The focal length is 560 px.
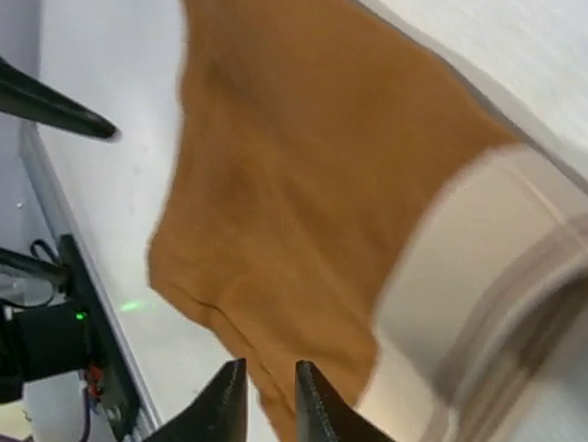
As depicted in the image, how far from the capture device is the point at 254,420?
29.1 centimetres

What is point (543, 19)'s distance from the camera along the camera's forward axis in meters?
0.14

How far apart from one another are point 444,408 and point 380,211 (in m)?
0.07

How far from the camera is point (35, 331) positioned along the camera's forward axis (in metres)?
0.45

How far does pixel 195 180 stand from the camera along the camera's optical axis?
28.4cm

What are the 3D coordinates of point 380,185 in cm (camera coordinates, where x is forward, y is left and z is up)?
(18.5, -2.8, 1.1)

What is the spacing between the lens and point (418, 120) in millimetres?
169

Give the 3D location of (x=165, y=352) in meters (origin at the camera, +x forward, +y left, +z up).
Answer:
(0.386, 0.091, -0.093)

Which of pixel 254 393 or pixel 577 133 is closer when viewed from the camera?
pixel 577 133

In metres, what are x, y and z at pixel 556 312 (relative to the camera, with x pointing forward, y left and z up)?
(0.135, -0.064, -0.022)

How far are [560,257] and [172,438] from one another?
0.298 ft

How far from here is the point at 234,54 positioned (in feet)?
0.81

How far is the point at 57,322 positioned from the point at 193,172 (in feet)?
0.84

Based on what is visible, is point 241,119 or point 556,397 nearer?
point 556,397

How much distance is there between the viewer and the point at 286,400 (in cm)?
24.5

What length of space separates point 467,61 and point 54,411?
0.73 m

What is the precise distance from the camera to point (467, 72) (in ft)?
0.54

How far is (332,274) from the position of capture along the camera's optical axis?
0.21 m

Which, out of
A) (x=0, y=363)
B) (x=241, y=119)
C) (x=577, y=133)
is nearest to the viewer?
(x=577, y=133)

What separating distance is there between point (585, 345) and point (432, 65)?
8.9 cm

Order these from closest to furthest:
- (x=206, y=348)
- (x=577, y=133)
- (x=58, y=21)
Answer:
(x=577, y=133), (x=206, y=348), (x=58, y=21)

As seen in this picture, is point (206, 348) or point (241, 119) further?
point (206, 348)

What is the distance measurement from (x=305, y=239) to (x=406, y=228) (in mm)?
56
